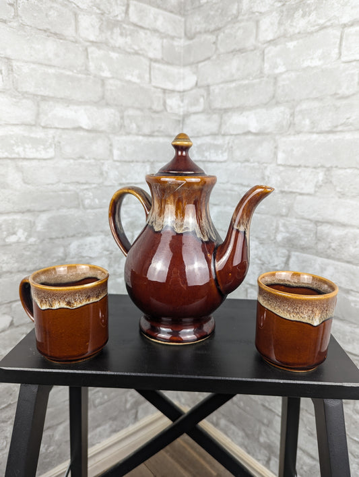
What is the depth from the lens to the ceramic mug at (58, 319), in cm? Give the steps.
Edges: (65, 264), (65, 362)
Real size across the line of sight: about 15.2 cm
Apparent size = 362 - 264 = 98 px
Focal length: about 340 px
Depth = focal length * real size / apparent size = 340 * 15.2 / 98 = 52.7 cm
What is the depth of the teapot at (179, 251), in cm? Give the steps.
Edges: (260, 185), (165, 343)
Real size across the line of sight: about 30.9 cm
Apparent size = sqrt((260 - 165)^2 + (343 - 185)^2) = 184 px
Depth = focal length * real size / apparent size = 340 * 30.9 / 184 = 57.1 cm
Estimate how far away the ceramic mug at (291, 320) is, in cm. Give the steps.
Edges: (296, 271), (296, 371)
Real size across the line of sight: about 14.8 cm
Apparent size = 371 - 271 = 100 px
Depth = focal length * real size / apparent size = 340 * 14.8 / 100 = 50.3 cm
